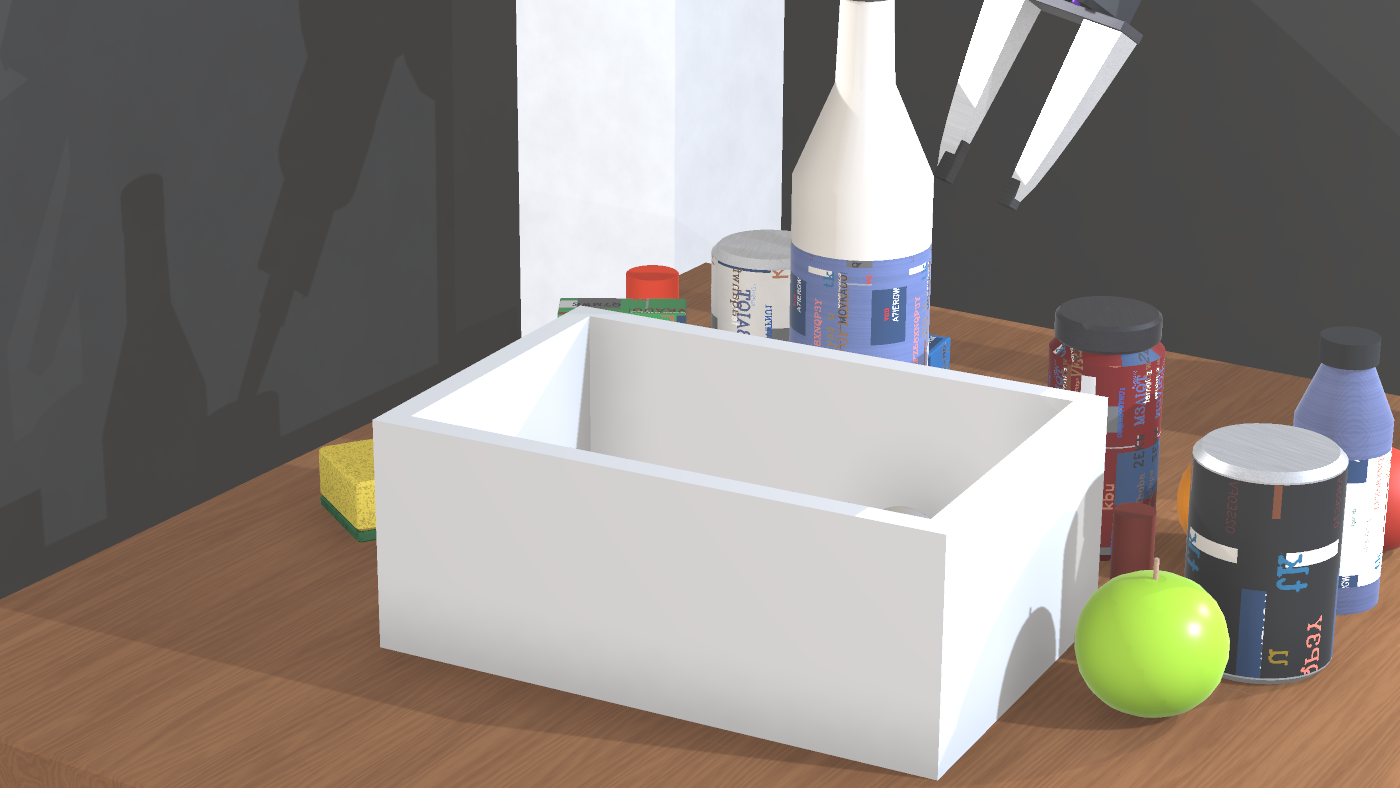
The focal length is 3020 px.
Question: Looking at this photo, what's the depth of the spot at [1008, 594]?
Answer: approximately 1.40 meters

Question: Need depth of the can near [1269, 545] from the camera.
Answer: approximately 1.43 meters

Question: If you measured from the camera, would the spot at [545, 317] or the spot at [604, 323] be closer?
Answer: the spot at [604, 323]

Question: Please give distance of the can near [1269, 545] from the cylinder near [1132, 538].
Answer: approximately 0.11 meters

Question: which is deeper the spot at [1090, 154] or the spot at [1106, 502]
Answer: the spot at [1090, 154]

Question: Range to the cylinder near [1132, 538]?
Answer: approximately 1.53 meters

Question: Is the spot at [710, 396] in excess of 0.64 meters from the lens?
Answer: yes

